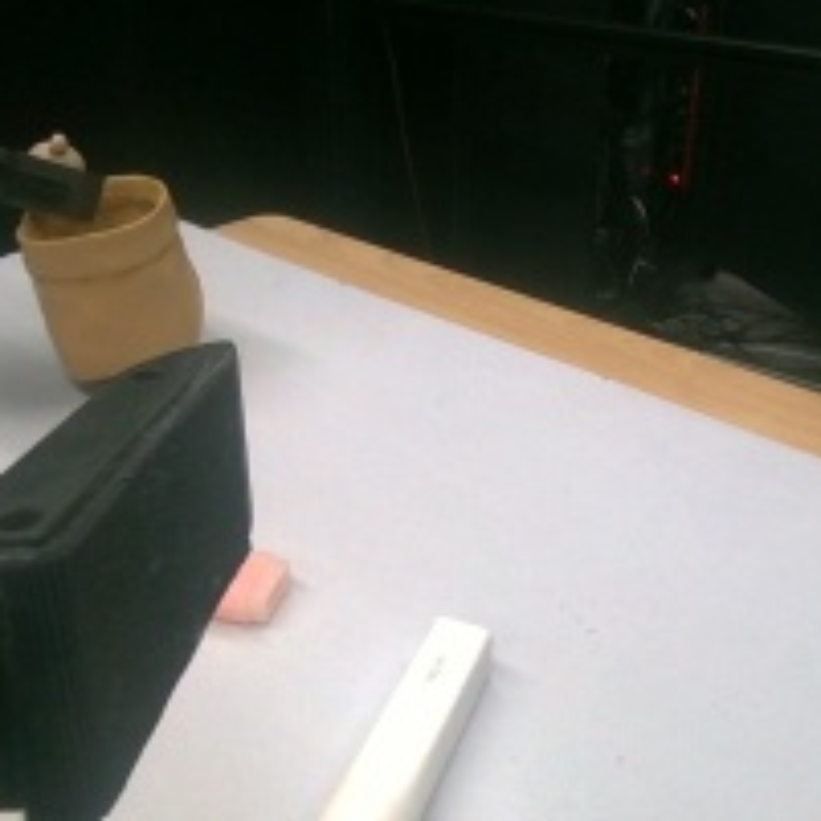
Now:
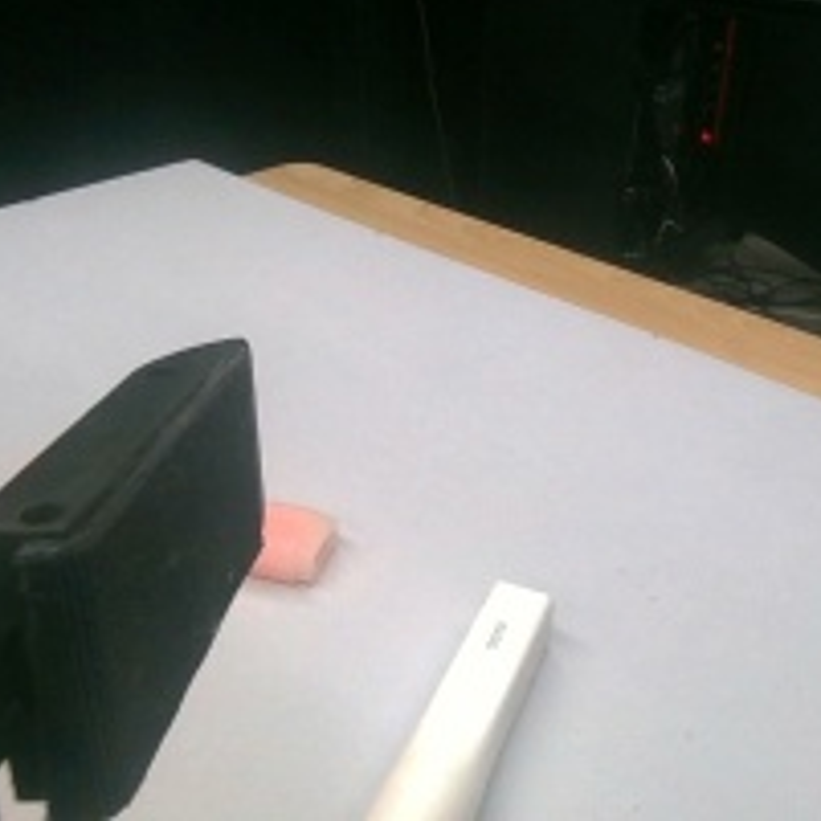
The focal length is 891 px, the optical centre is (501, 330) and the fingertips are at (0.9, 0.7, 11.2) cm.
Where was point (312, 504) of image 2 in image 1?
[267, 548]
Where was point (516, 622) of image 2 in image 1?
[456, 656]
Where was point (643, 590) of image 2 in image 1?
[582, 622]
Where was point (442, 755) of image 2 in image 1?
[379, 784]
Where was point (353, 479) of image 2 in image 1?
[308, 523]
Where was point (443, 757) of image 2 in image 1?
[380, 786]
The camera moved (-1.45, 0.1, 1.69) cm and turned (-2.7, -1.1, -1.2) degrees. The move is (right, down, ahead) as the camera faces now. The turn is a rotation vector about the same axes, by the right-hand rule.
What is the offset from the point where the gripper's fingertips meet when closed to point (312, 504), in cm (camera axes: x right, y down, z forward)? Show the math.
In image 1: (267, 548)
Lens distortion: small
Corrected for the turn = (267, 548) rotated by (2.7, 1.1, 1.2) degrees = (283, 498)
Disparity in x = 283 - 312 = -29 px
Pixels from centre = 283 - 501 = -218 px
Depth = (focal length × move right - pixels from centre × move ahead) / disparity = (891 × (-1.45) - (-218) × 1.69) / (-29) = (-1291.95 - (-368.42)) / (-29) = -923.53 / (-29) = 31.8 cm
Right of the camera = (x - centre x) × depth / focal length = (312 - 501) × 31.8 / 891 = -6.7 cm
Down from the camera = (y - centre y) × depth / focal length = (504 - 330) × 31.8 / 891 = 6.2 cm
Offset = (right, down, depth) - fingertips = (-6.7, 6.2, 31.8) - (0.9, 0.7, 11.2) = (-7.6, 5.5, 20.6) cm
Between the fingers? no
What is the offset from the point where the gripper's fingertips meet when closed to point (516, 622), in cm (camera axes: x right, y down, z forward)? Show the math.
In image 1: (456, 656)
Lens distortion: small
Corrected for the turn = (456, 656) rotated by (2.7, 1.1, 1.2) degrees = (467, 608)
Disparity in x = 467 - 516 = -49 px
Pixels from centre = 467 - 501 = -34 px
Depth = (focal length × move right - pixels from centre × move ahead) / disparity = (891 × (-1.45) - (-34) × 1.69) / (-49) = (-1291.95 - (-57.46)) / (-49) = -1234.49 / (-49) = 25.2 cm
Right of the camera = (x - centre x) × depth / focal length = (516 - 501) × 25.2 / 891 = 0.4 cm
Down from the camera = (y - centre y) × depth / focal length = (622 - 330) × 25.2 / 891 = 8.3 cm
Offset = (right, down, depth) - fingertips = (0.4, 8.3, 25.2) - (0.9, 0.7, 11.2) = (-0.5, 7.6, 14.0) cm
Between the fingers? no
